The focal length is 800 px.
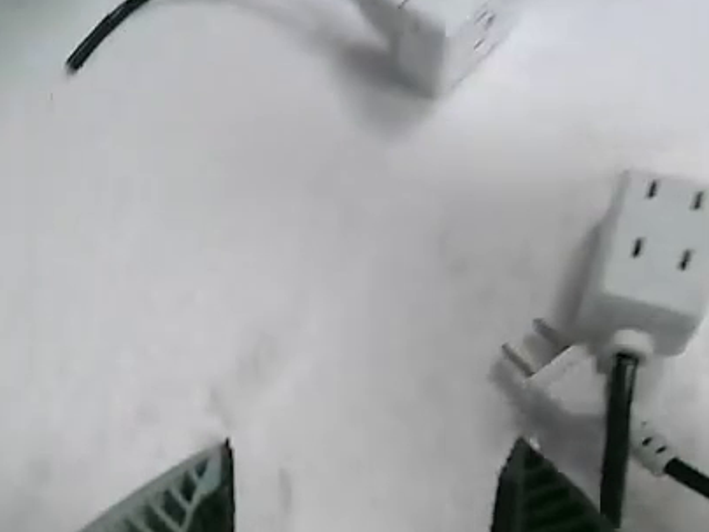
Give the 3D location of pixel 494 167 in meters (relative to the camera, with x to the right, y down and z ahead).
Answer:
(0.037, -0.026, 0.220)

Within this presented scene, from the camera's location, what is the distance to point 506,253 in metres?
0.211

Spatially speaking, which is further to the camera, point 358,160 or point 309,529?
point 358,160

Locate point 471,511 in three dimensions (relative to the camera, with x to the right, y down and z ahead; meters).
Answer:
(0.027, 0.057, 0.186)

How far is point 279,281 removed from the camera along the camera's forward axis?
0.212m

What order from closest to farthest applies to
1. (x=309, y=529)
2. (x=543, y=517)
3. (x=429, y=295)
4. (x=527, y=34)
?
(x=543, y=517) < (x=309, y=529) < (x=429, y=295) < (x=527, y=34)

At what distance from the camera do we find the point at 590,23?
0.769ft

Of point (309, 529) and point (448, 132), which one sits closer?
point (309, 529)

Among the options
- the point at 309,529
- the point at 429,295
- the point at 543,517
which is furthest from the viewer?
the point at 429,295

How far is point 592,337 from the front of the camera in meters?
0.202

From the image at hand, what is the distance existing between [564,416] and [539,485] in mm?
80

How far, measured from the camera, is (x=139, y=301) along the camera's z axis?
0.698ft

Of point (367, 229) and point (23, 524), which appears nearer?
point (23, 524)

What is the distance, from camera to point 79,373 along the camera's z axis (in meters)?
0.205

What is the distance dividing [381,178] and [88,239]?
84mm

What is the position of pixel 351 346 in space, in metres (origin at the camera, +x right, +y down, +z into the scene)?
(-0.001, 0.021, 0.204)

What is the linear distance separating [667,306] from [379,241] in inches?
2.79

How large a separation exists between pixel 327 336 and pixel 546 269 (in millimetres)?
58

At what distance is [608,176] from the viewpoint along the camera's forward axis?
217 mm

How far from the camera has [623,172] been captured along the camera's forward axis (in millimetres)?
217

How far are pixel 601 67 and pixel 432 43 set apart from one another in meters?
0.045

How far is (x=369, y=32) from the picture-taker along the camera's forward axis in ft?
0.788

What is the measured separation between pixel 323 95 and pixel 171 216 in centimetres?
5.6
